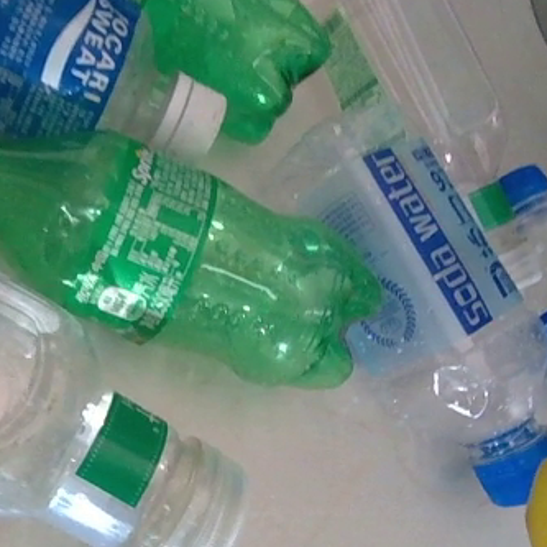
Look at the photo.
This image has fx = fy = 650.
- Which of the green label at (122, 459) or the blue cap at (524, 184) could a straight wire from the camera reach using the shorter length?
- The green label
- To tow the green bottle at (133, 239) toward the nearer side edge of the picture, do you pull it left?
- Yes
- To touch the blue cap at (524, 184), would the camera have to travel farther than the green label at (122, 459) is from it?
- Yes
- If tape were laid horizontally from the left edge of the picture, which would it reach only using more tape, the green bottle at (133, 239) or the blue cap at (524, 184)?
- The blue cap
- In the camera image, which way does the gripper travel when it goes straight from the green label at (122, 459) over to the blue cap at (524, 184): right or left?
- Right
- Cropping in from just one edge, from which edge, bottom or top, would the green bottle at (133, 239) survive longer than the green label at (122, 459)?
- Bottom
